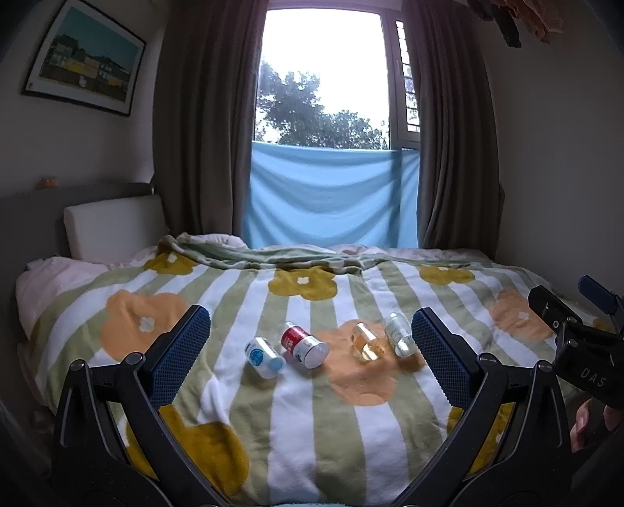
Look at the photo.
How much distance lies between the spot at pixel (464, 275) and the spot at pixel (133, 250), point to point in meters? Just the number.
1.39
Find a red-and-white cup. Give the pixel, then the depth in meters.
(303, 344), 0.42 m
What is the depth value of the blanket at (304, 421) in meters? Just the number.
0.30
